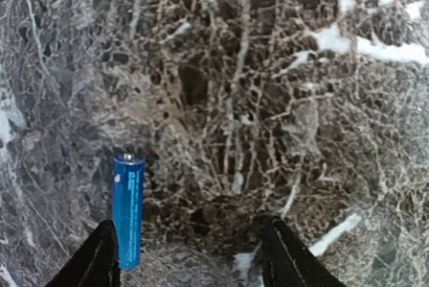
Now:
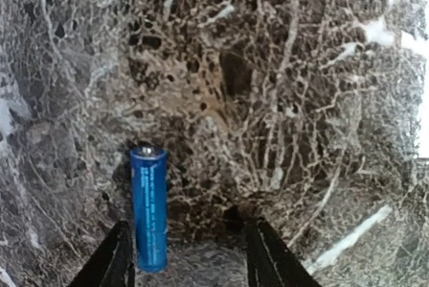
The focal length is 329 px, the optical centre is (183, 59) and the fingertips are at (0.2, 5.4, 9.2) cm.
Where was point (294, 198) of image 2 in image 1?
[256, 203]
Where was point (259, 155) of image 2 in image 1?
[219, 160]
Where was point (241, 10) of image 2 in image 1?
[196, 26]
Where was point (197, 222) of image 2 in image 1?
[166, 224]
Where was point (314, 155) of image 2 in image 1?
[273, 162]
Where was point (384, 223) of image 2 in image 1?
[354, 232]
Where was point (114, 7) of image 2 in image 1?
[90, 29]
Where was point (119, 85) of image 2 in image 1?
[95, 97]
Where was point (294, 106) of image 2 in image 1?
[249, 113]
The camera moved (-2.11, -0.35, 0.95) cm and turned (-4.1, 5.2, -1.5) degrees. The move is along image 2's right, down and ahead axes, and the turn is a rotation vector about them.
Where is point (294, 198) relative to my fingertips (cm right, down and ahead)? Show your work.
Same point in image 1: (256, 203)
Lens distortion: noticeable, but triangulation still works here
With the camera's turn undone = (256, 203) rotated by (4.1, -5.2, 1.5) degrees = (220, 175)
Shift in x = 220 - 294 = -74 px
Pixels from centre = 220 - 183 = 37 px
Depth = (focal length * move right - pixels from centre * move ahead) / shift = (329 * (-2.11) - 37 * 0.95) / (-74) = (-694.19 - 35.15) / (-74) = -729.34 / (-74) = 9.9 cm
Right of the camera ≈ 3.7 cm
Down from the camera ≈ 4.6 cm
Offset = (right, down, depth) - fingertips = (3.7, 4.6, 9.9) - (0.2, 5.4, 9.2) = (3.5, -0.8, 0.7) cm
Between the fingers? maybe
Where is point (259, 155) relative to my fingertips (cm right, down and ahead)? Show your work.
Same point in image 1: (219, 160)
Lens distortion: small
With the camera's turn undone = (219, 160) rotated by (4.1, -5.2, 1.5) degrees = (186, 135)
Shift in x = 186 - 259 = -73 px
Pixels from centre = 186 - 183 = 3 px
Depth = (focal length * move right - pixels from centre * move ahead) / shift = (329 * (-2.11) - 3 * 0.95) / (-73) = (-694.19 - 2.85) / (-73) = -697.04 / (-73) = 9.5 cm
Right of the camera = (x - centre x) * depth / focal length = (259 - 183) * 9.5 / 329 = 2.2 cm
Down from the camera = (y - centre y) * depth / focal length = (155 - 59) * 9.5 / 329 = 2.8 cm
Offset = (right, down, depth) - fingertips = (2.2, 2.8, 9.5) - (0.2, 5.4, 9.2) = (2.0, -2.6, 0.3) cm
Between the fingers? no
